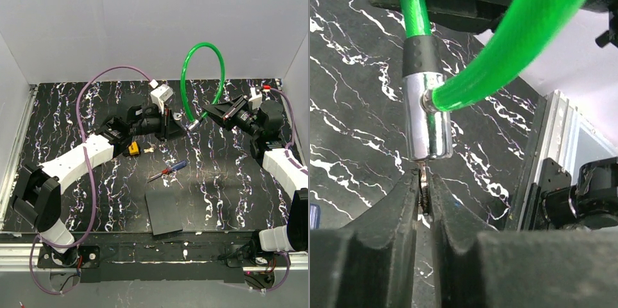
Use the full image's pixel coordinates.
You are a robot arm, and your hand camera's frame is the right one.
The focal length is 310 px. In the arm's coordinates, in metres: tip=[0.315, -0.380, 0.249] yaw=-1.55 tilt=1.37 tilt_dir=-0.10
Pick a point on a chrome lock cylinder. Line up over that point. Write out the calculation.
Chrome lock cylinder: pixel (428, 114)
Going straight down, the gripper lands at: (422, 177)
Gap right in the picture ≈ -0.010 m
Gap up in the picture ≈ 0.021 m
Picture right, in the arm's axes = (cos(yaw), sin(yaw)) = (cos(-1.55), sin(-1.55)) = (0.021, -1.000)
Picture up, in the arm's axes = (-sin(yaw), cos(yaw)) = (1.000, 0.021)
Move = gap right × picture right + gap up × picture up = -0.010 × (0.021, -1.000) + 0.021 × (1.000, 0.021) = (0.021, 0.010) m
New position = tip + move = (0.315, -0.380) + (0.021, 0.010) = (0.336, -0.370) m
Length of the move = √(0.021² + 0.010²) = 0.023 m
Lined up to begin with (within 0.02 m)? 0.023 ≥ 0.02, so no
